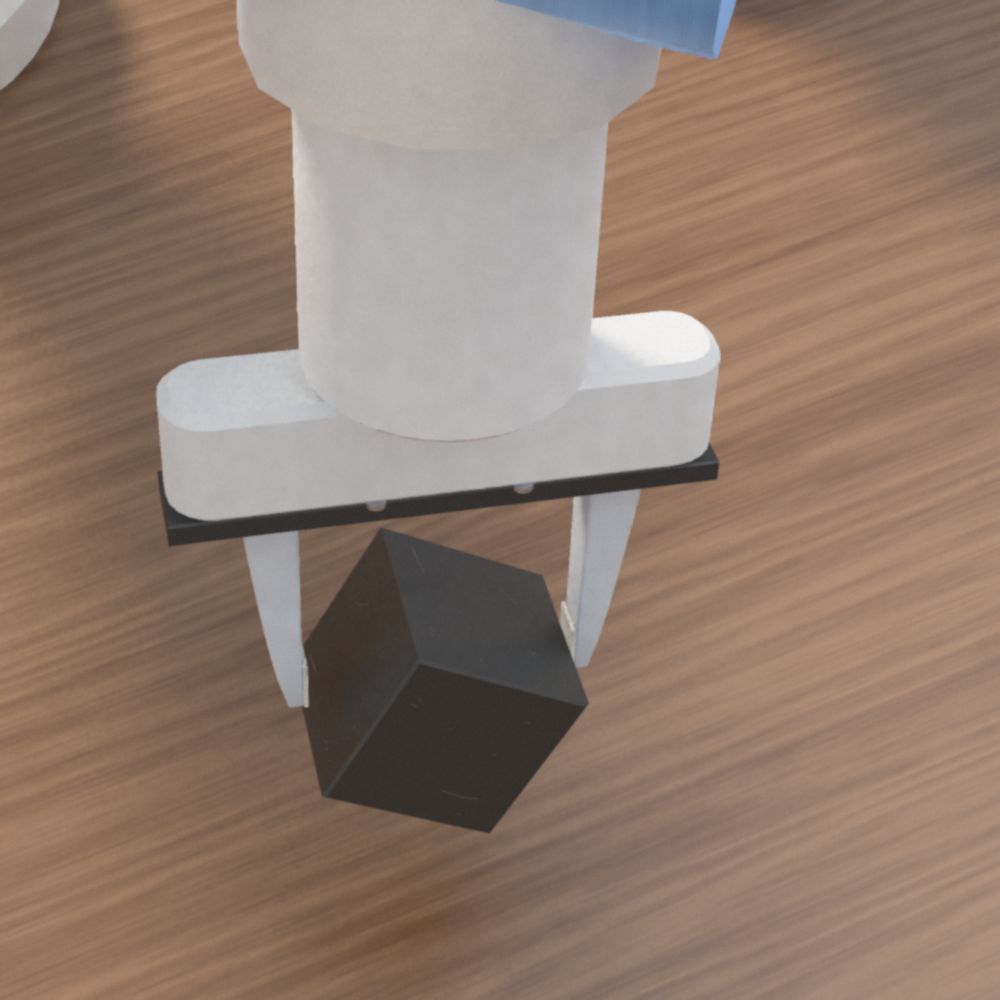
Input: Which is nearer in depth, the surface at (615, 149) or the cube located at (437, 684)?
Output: cube located at (437, 684)
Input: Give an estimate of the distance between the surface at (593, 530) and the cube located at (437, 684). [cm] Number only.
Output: 5.2
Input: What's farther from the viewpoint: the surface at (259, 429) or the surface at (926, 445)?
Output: surface at (926, 445)
